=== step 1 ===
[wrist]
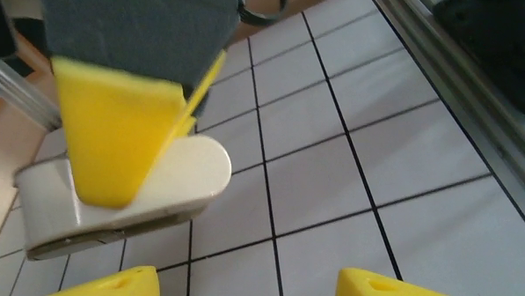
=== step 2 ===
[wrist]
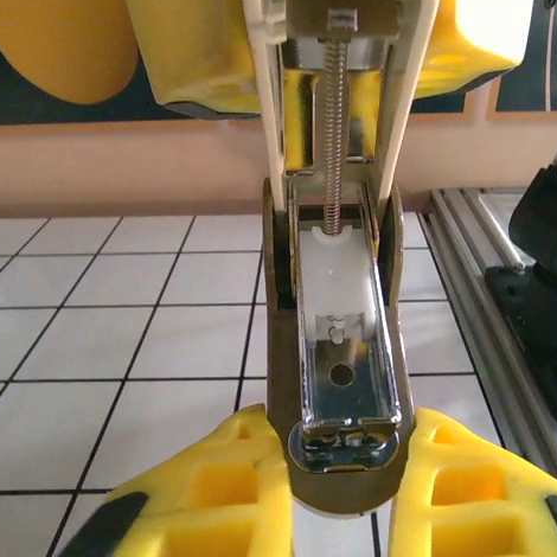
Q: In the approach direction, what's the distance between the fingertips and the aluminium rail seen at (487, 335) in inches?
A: 11.7
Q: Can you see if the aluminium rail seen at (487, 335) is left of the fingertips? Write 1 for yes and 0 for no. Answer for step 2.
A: 0
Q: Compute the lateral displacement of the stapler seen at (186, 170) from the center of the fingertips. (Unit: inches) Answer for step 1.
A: left: 0.8
